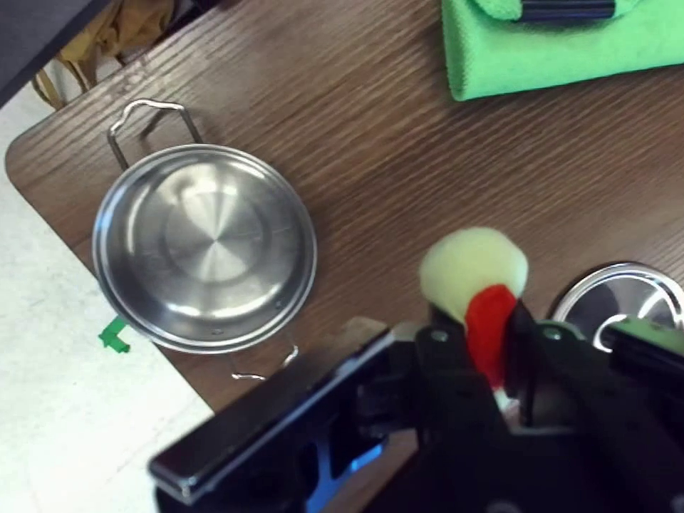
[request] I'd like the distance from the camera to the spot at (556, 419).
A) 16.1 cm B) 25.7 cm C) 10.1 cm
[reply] C) 10.1 cm
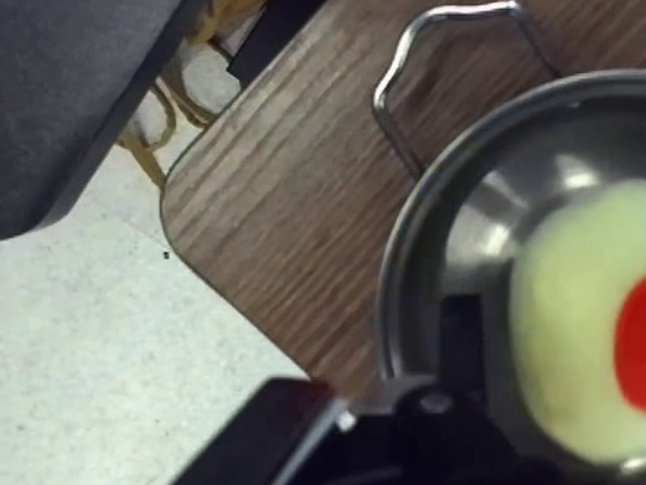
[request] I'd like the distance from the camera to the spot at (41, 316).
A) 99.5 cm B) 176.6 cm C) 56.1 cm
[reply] A) 99.5 cm
